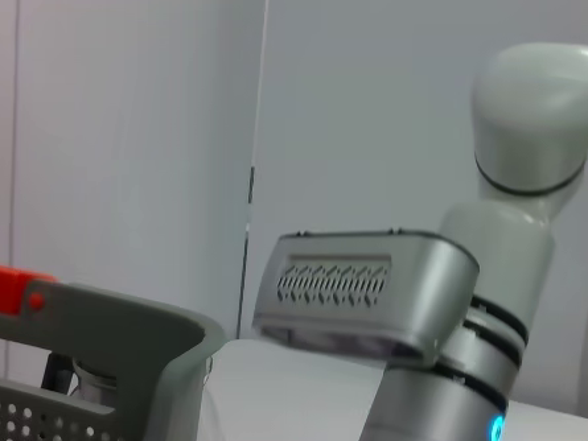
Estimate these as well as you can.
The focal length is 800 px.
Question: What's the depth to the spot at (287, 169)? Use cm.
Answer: 92.4

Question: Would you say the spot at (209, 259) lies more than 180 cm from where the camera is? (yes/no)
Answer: no

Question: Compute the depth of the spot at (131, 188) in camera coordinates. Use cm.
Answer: 71.6

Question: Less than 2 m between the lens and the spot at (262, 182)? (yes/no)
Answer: yes

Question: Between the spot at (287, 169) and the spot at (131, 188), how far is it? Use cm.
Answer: 25.0

